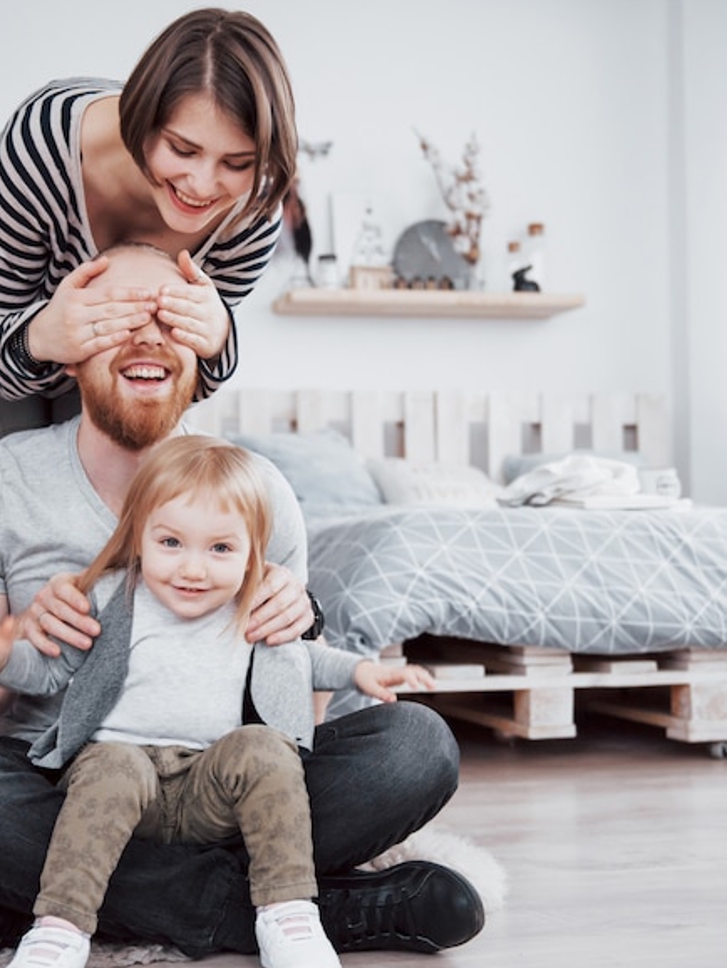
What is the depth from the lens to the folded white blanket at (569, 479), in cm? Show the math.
Edges: (499, 496), (639, 482)
Real span parallel to the image plane ≈ 32.8 cm
Span in the image = √((639 - 499)² + (496 - 482)²) = 141 px
Focal length ≈ 1230 px
Distance from the camera = focal length · real span / span in the image = 1230 · 32.8 / 141 = 286.1 cm
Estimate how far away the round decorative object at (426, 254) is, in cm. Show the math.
Edges: (391, 266), (470, 266)
Real span parallel to the image plane ≈ 26.7 cm
Span in the image = 470 - 391 = 79 px
Distance from the camera = focal length · real span / span in the image = 1230 · 26.7 / 79 = 415.7 cm
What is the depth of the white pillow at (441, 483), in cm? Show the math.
Edges: (374, 481), (500, 488)
Real span parallel to the image plane ≈ 36.2 cm
Span in the image = √((500 - 374)² + (488 - 481)²) = 126 px
Distance from the camera = focal length · real span / span in the image = 1230 · 36.2 / 126 = 353.4 cm
